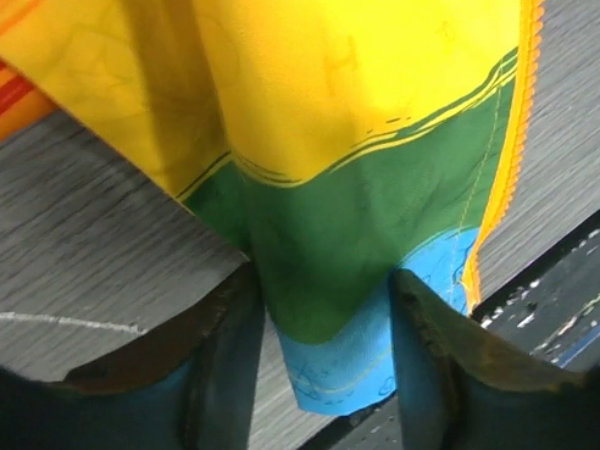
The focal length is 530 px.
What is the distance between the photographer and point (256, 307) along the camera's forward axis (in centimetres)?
12.7

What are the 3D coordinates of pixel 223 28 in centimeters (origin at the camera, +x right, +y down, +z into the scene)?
(-1.2, -3.1, 8.3)

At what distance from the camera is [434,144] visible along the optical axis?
115 mm

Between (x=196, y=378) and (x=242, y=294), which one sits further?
(x=242, y=294)

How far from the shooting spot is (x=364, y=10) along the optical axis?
8.8 cm

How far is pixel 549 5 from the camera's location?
162 mm

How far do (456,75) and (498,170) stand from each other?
40 millimetres

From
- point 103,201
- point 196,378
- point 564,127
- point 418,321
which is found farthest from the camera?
point 564,127

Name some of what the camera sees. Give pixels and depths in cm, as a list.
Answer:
- jacket (328, 60): 8.9 cm
- orange zipper tape (512, 133): 13.2 cm

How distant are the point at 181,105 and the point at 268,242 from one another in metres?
0.034

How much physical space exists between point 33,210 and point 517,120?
0.120 m

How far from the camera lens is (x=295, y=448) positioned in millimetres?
200

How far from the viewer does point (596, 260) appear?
0.233m

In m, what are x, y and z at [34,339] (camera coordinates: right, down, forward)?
(-0.068, 0.029, 0.140)

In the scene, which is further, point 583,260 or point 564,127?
point 583,260

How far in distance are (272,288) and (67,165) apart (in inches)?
2.19

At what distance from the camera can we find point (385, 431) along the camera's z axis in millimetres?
218

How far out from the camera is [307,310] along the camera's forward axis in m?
0.129
